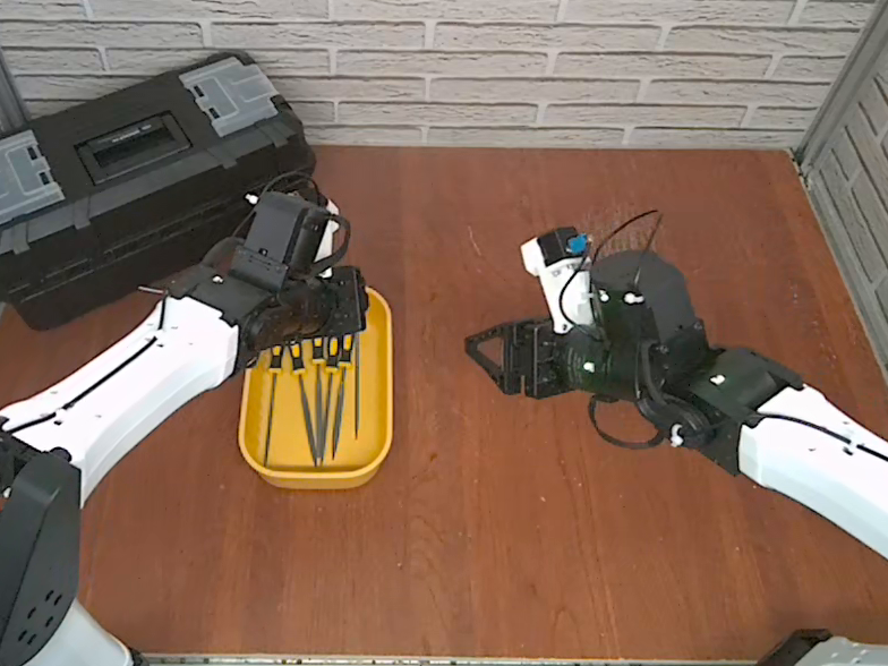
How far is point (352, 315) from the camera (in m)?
0.784
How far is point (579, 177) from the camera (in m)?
1.209
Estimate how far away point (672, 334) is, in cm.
61.9
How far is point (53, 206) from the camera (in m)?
0.931
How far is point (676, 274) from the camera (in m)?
0.615
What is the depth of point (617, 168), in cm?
122.3
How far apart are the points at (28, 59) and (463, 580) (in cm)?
88.5
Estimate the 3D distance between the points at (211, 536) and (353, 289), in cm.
32.6
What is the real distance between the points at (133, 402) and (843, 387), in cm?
85.6
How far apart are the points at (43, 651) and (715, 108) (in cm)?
108.7
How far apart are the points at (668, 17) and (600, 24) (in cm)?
8.9
